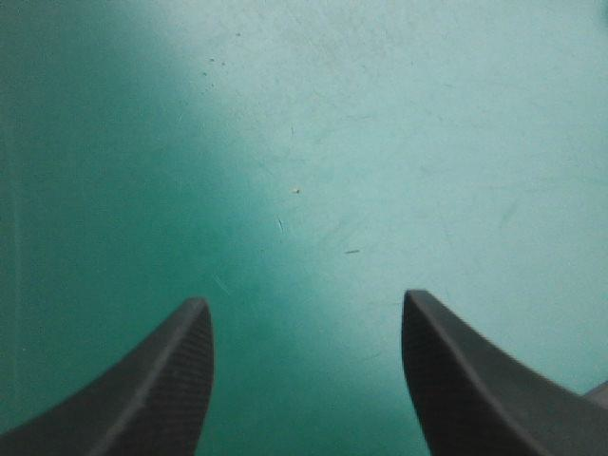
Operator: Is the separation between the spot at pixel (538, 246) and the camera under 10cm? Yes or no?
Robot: no
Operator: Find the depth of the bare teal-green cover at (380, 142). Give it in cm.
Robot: Somewhere near 32.3cm.
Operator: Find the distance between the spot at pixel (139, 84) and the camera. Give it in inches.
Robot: Estimated at 14.7in.
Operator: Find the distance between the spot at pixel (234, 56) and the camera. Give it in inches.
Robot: Its depth is about 14.5in.
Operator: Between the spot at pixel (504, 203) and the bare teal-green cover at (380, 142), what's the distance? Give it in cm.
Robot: Just about 8.8cm.
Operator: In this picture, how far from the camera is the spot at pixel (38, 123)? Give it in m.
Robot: Roughly 0.372m from the viewpoint.
